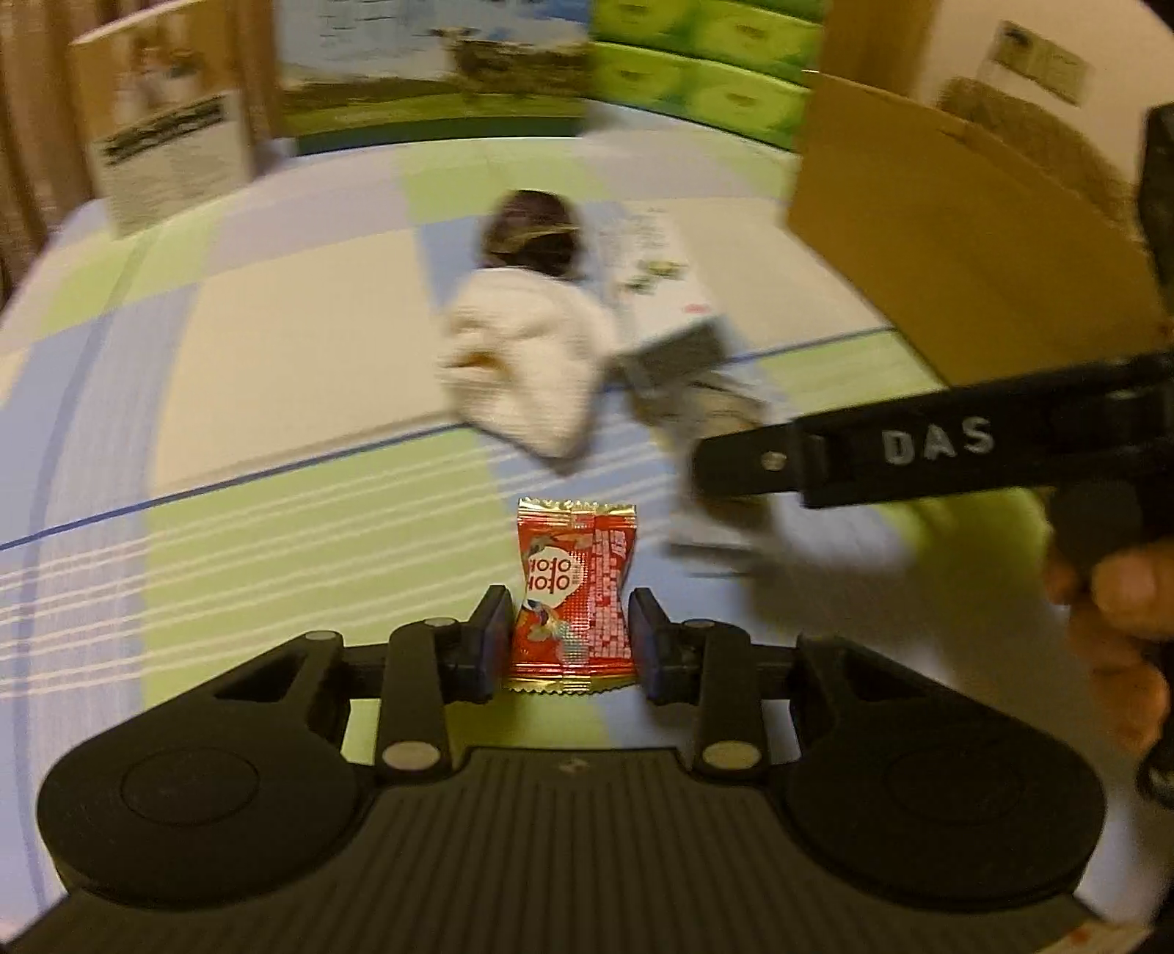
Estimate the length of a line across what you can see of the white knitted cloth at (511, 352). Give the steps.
Actual span ≈ 6.3 cm
Edges: (446, 327), (598, 385)
Span in pixels = sqrt((598 - 446)^2 + (385 - 327)^2) = 163 px
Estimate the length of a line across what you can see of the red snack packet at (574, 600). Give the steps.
Actual span ≈ 5.6 cm
Edges: (569, 692), (581, 502)
Span in pixels = sqrt((581 - 569)^2 + (692 - 502)^2) = 190 px
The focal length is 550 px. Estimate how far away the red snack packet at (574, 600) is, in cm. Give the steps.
Depth = focal length * actual span / span in pixels = 550 * 5.6 / 190 = 16.2 cm
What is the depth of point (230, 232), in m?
0.30
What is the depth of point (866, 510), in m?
0.21
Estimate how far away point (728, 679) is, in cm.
8.1
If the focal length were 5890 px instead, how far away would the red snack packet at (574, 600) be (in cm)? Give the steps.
Depth = focal length * actual span / span in pixels = 5890 * 5.6 / 190 = 173.6 cm
